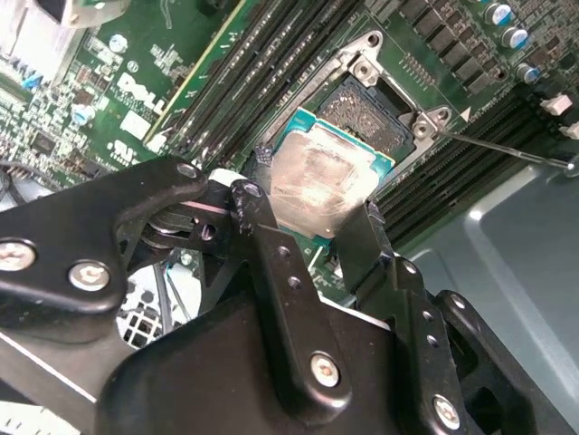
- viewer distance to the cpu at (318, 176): 0.146 m
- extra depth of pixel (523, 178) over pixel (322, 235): 0.052 m
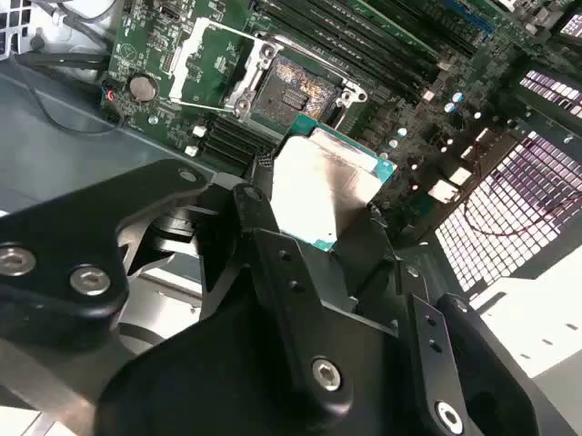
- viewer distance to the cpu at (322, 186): 0.146 m
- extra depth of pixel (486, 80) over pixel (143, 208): 0.201 m
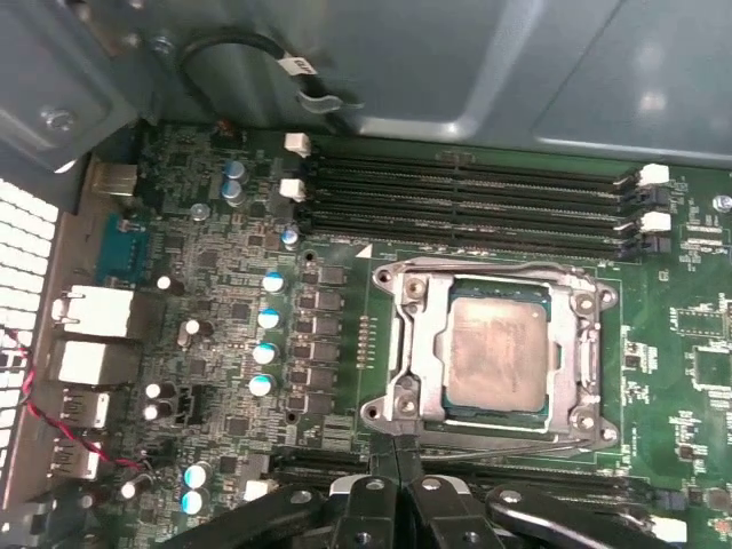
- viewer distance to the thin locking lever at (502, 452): 0.178 m
